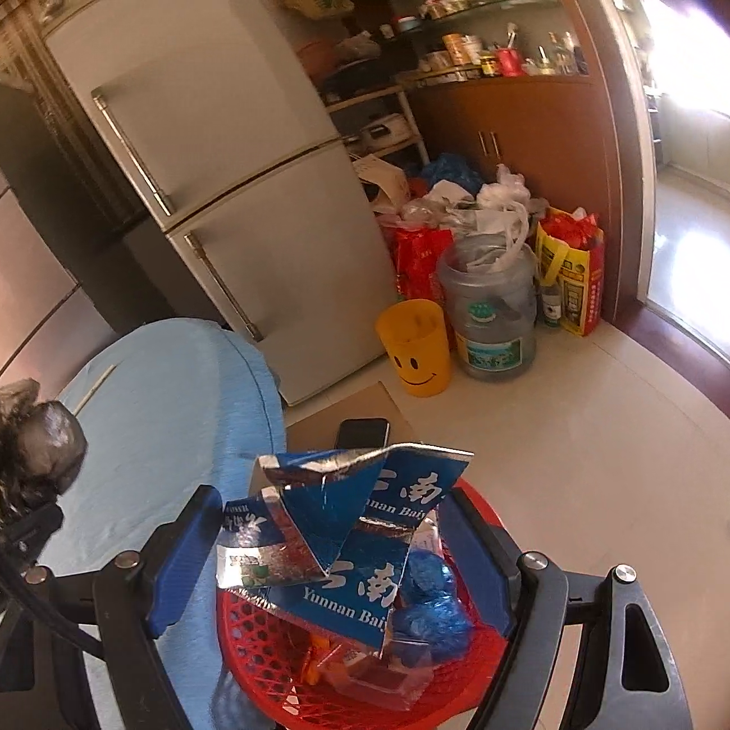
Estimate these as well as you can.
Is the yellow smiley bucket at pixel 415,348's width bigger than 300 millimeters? No.
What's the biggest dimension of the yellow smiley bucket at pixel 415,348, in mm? Approximately 286 millimeters.
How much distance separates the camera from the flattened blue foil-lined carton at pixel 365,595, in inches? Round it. Approximately 4 inches.
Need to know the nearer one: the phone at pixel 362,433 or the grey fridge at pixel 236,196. The phone.
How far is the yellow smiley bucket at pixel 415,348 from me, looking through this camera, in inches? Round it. Approximately 34 inches.
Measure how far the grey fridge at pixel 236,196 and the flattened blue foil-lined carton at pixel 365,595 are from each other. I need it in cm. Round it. Approximately 83 centimeters.
